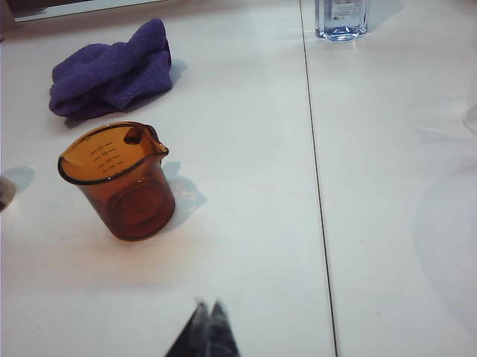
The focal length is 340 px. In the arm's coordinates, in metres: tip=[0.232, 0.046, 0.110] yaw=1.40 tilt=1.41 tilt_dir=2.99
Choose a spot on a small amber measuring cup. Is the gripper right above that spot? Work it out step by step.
Small amber measuring cup: pixel (118, 181)
Going straight down, the gripper lands: below the image
Gap right in the image: about -0.069 m
Gap up in the image: about 0.096 m
Image right, in the arm's axes = (cos(yaw), sin(yaw)) = (cos(1.40), sin(1.40)) = (0.170, 0.985)
Image up, in the arm's axes = (-sin(yaw), cos(yaw)) = (-0.985, 0.170)
Move = gap right * image right + gap up * image up = -0.069 * (0.170, 0.985) + 0.096 * (-0.985, 0.170) = (-0.106, -0.052) m
Target = tip + move = (0.232, 0.046) + (-0.106, -0.052) = (0.126, -0.006) m
Distance to move = sqrt((-0.106)^2 + (-0.052)^2) = 0.118 m
Lined up (within 0.02 m)? 0.118 >= 0.02, so no
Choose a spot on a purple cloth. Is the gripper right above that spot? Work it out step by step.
Purple cloth: pixel (112, 73)
Going straight down, the gripper lands: below the image
Gap right in the image: about -0.133 m
Gap up in the image: about 0.277 m
Image right, in the arm's axes = (cos(yaw), sin(yaw)) = (cos(1.40), sin(1.40)) = (0.170, 0.985)
Image up, in the arm's axes = (-sin(yaw), cos(yaw)) = (-0.985, 0.170)
Move = gap right * image right + gap up * image up = -0.133 * (0.170, 0.985) + 0.277 * (-0.985, 0.170) = (-0.295, -0.084) m
Target = tip + move = (0.232, 0.046) + (-0.295, -0.084) = (-0.063, -0.038) m
Distance to move = sqrt((-0.295)^2 + (-0.084)^2) = 0.307 m
Lined up (within 0.02 m)? 0.307 >= 0.02, so no
